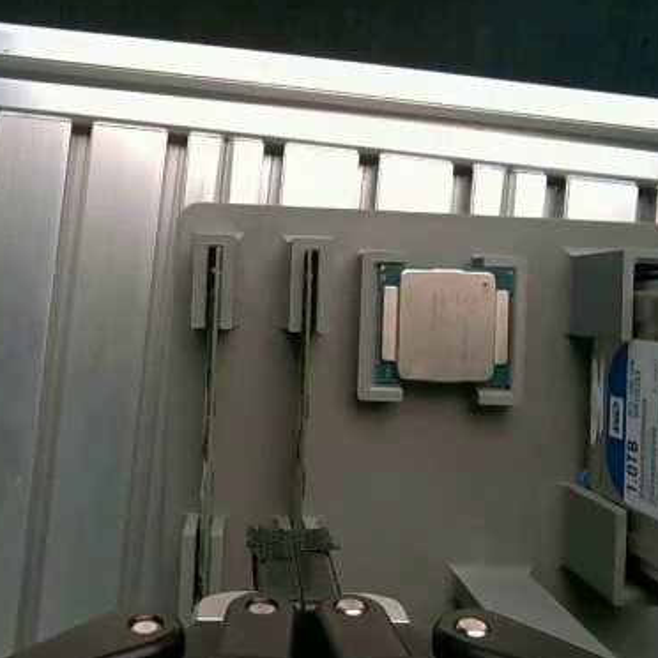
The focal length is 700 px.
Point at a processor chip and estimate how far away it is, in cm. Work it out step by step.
Pixel: (448, 305)
Edges: (446, 269), (446, 381)
Apparent size = 381 - 269 = 112 px
True size: about 4.3 cm
Distance = focal length * true size / apparent size = 700 * 4.3 / 112 = 26.9 cm
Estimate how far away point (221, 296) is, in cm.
26.0
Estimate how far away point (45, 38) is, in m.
0.290
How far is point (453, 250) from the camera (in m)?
0.283
